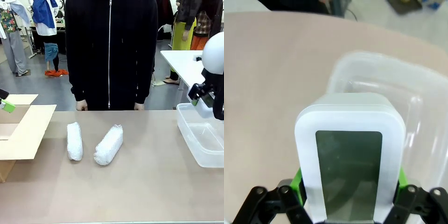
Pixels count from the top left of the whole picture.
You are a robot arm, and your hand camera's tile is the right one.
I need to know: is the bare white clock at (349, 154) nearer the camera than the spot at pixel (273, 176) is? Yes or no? Yes.
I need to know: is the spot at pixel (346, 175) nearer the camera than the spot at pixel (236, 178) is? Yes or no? Yes.
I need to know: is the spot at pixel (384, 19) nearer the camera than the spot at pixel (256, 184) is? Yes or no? No.
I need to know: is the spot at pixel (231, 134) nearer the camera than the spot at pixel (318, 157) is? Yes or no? No.
